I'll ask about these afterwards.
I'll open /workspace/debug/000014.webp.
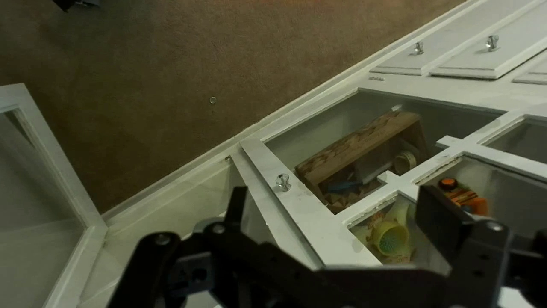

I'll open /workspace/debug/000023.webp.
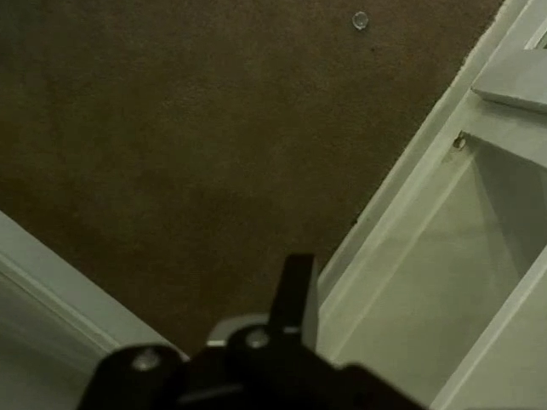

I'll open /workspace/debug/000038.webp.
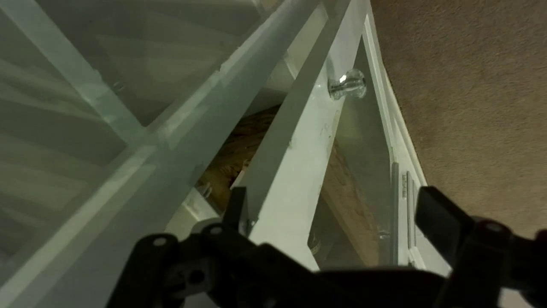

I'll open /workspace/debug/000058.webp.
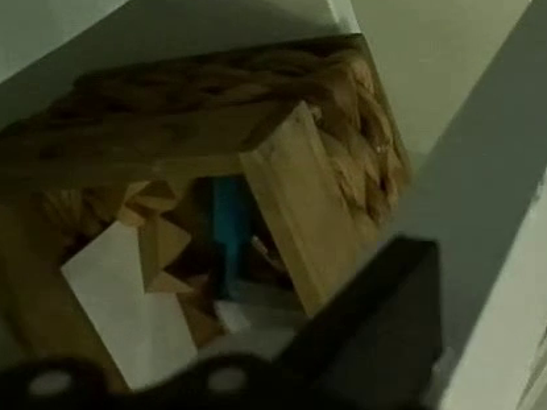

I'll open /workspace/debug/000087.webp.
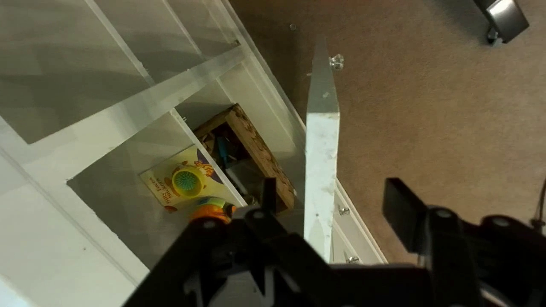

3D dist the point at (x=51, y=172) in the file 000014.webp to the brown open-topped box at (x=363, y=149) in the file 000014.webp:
84 cm
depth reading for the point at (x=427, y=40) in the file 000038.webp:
71 cm
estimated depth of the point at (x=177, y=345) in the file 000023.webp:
94 cm
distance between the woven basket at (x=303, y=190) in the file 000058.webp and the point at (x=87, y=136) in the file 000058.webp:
11 cm
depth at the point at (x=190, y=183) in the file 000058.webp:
53 cm
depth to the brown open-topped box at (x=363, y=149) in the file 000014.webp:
68 cm
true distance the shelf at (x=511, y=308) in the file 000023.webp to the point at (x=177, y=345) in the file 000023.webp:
59 cm
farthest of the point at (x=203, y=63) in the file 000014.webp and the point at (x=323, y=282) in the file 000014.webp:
the point at (x=203, y=63) in the file 000014.webp
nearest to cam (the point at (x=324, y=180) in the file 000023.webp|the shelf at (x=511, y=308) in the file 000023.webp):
the shelf at (x=511, y=308) in the file 000023.webp
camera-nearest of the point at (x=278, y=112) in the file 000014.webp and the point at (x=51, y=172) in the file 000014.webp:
the point at (x=51, y=172) in the file 000014.webp
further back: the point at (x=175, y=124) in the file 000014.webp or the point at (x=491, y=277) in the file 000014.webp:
the point at (x=175, y=124) in the file 000014.webp
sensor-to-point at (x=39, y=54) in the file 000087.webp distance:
53 cm
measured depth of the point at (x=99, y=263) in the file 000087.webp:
29 cm
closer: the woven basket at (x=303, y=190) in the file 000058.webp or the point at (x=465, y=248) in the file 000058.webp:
the point at (x=465, y=248) in the file 000058.webp
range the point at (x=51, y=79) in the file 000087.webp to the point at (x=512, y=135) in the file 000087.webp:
137 cm
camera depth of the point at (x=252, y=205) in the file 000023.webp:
87 cm
